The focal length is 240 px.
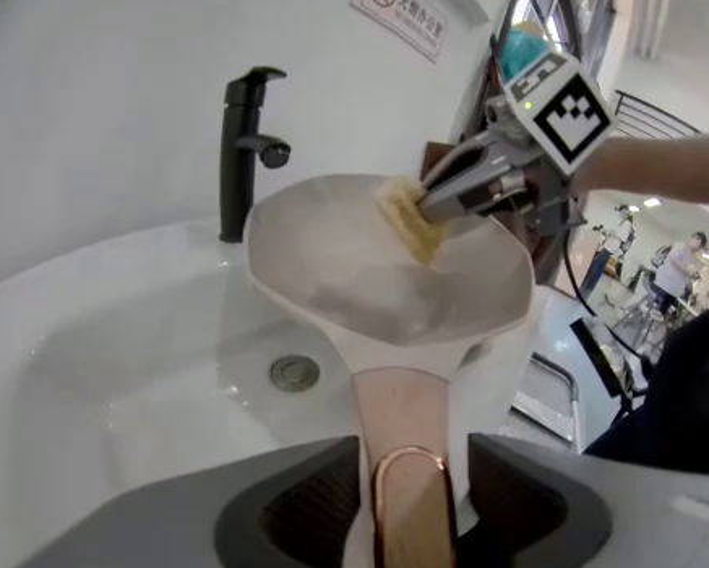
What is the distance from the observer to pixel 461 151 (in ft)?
0.746

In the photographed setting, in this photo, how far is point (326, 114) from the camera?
39.9 cm

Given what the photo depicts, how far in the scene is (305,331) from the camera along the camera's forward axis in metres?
0.356

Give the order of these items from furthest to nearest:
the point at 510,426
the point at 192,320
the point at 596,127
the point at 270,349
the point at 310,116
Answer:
the point at 510,426 > the point at 310,116 > the point at 270,349 > the point at 192,320 > the point at 596,127

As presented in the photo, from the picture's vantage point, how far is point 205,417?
8.95 inches

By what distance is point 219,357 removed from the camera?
287 mm

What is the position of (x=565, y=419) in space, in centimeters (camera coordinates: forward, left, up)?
(64.7, -82.3, -53.2)

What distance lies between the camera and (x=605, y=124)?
10.9 centimetres

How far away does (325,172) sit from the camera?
1.495ft

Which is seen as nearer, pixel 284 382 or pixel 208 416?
pixel 208 416

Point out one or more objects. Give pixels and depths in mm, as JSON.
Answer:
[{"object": "drain", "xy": [294, 374], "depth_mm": 293}]

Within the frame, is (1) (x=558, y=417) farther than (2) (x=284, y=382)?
Yes

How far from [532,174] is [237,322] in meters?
0.356

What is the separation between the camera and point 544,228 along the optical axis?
200 mm

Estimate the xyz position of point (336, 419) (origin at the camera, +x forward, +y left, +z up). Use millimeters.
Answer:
(248, 25, -148)

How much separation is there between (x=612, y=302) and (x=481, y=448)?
3780mm

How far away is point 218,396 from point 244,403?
0.031 m

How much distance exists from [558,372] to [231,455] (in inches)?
52.40
